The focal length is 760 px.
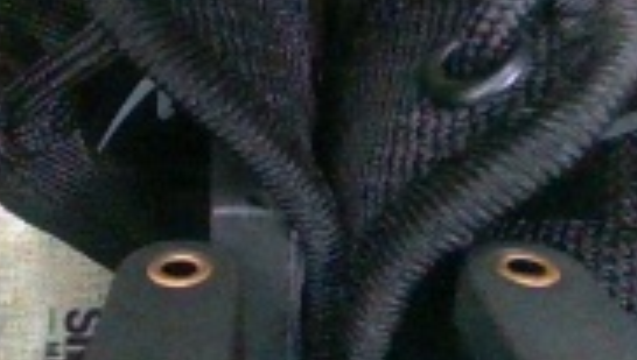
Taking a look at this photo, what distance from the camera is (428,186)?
0.082 m

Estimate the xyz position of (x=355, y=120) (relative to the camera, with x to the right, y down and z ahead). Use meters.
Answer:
(0.004, -0.007, 0.093)

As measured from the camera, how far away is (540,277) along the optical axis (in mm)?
76

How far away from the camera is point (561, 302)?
71 millimetres

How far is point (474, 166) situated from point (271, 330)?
0.029 metres

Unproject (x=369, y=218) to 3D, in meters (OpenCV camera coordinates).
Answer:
(0.005, 0.004, 0.085)

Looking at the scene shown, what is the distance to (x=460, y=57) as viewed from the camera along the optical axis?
0.087 m

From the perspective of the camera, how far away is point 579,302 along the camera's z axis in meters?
0.071

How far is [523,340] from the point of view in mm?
66

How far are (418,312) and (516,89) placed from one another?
26mm

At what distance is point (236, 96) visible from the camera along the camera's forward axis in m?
0.081

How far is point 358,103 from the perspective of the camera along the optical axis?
0.093m

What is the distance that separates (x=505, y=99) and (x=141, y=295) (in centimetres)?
4.4

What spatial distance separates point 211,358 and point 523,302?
1.12 inches

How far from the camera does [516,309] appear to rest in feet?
0.231

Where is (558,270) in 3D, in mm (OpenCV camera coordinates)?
(22, 8, 76)
